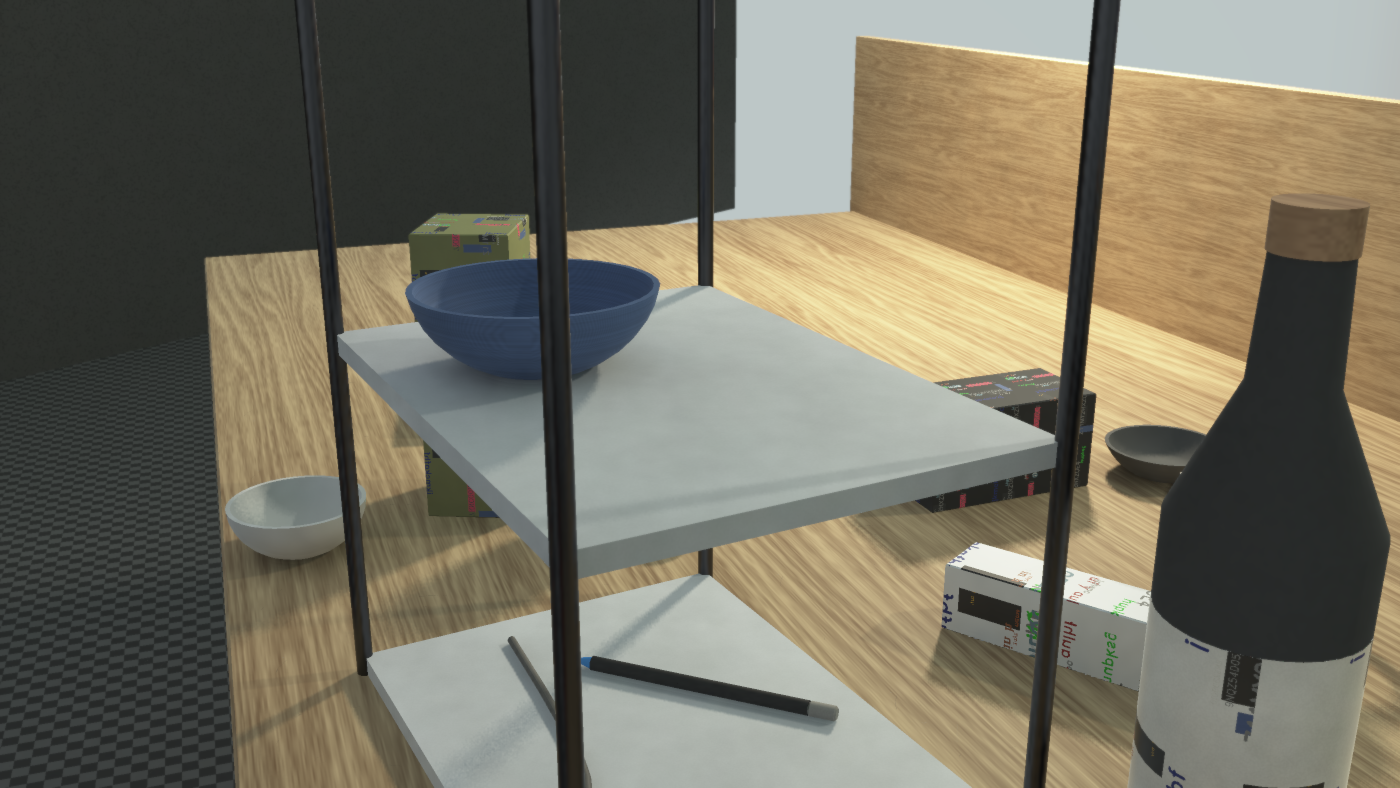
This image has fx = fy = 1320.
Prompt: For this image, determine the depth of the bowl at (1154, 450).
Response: 104.1 cm

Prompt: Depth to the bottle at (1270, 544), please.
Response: 44.2 cm

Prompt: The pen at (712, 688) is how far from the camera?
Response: 68.7 cm

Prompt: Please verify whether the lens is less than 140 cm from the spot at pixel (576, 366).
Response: yep

